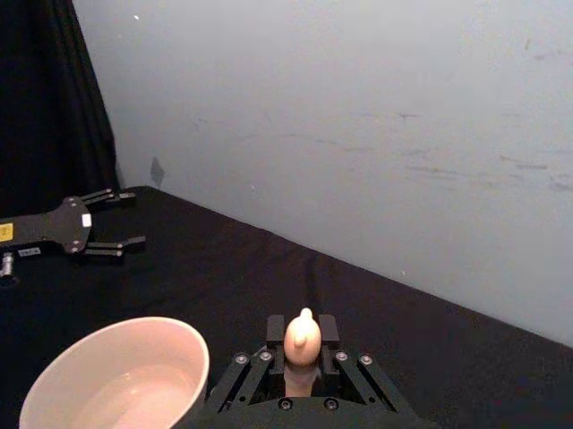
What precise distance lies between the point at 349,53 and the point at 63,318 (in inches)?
18.92

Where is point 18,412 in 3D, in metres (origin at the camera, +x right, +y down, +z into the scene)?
(-0.244, 0.182, 0.321)

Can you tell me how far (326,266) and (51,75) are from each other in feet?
2.740

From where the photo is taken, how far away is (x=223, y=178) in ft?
2.207

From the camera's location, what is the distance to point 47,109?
871 millimetres

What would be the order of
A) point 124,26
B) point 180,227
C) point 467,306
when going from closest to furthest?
point 467,306
point 180,227
point 124,26

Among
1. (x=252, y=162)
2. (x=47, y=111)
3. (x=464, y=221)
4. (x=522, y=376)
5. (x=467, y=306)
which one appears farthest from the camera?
(x=47, y=111)

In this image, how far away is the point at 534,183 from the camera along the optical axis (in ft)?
1.099

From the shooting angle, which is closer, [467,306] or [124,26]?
[467,306]

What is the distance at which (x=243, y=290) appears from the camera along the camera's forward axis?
47.1 cm

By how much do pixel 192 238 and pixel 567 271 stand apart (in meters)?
0.521

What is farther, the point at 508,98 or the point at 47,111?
the point at 47,111

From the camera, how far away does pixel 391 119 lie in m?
0.411

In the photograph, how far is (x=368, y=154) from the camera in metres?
0.447

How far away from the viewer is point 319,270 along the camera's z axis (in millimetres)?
503

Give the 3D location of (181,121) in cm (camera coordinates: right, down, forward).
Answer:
(-20.7, -18.6, 70.4)

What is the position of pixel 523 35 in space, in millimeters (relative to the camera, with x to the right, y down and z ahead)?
(208, -157, 304)

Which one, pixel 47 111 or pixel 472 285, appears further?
pixel 47 111

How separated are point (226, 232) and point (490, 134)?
0.431 m

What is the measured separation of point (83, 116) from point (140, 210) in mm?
341

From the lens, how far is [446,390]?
0.315m

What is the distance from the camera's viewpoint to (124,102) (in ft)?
2.742

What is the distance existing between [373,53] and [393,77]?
37 millimetres
